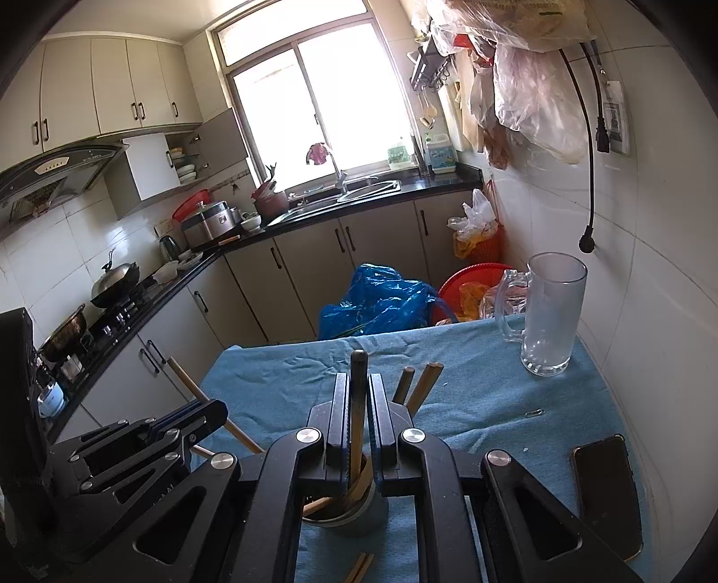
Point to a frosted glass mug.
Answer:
(552, 314)

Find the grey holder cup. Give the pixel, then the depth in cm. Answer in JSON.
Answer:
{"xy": [359, 515], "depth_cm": 17.0}

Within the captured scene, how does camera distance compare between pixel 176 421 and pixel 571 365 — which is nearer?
pixel 176 421

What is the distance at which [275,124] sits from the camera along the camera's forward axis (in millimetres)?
1569

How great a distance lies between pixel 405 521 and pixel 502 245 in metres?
1.083

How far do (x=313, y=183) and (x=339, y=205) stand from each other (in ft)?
2.141

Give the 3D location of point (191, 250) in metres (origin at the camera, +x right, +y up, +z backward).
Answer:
(-1.001, 0.363, -1.463)

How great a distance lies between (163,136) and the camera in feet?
3.879

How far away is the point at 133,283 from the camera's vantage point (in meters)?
1.011

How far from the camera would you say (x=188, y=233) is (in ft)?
4.533

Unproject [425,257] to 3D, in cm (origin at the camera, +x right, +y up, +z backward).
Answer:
(35.6, 26.0, -131.8)

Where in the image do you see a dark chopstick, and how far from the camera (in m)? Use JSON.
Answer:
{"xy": [358, 372], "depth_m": 0.115}

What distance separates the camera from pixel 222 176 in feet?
5.578

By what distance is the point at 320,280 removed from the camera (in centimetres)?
147.5

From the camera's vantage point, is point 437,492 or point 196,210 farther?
point 196,210

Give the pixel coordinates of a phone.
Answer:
(606, 489)

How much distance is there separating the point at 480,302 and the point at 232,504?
814 mm

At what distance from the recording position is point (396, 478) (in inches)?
2.64

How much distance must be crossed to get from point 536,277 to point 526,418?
0.168 meters

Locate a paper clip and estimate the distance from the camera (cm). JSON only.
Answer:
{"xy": [534, 412], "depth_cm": 27.0}

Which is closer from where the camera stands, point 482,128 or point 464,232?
point 482,128

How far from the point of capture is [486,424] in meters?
0.284
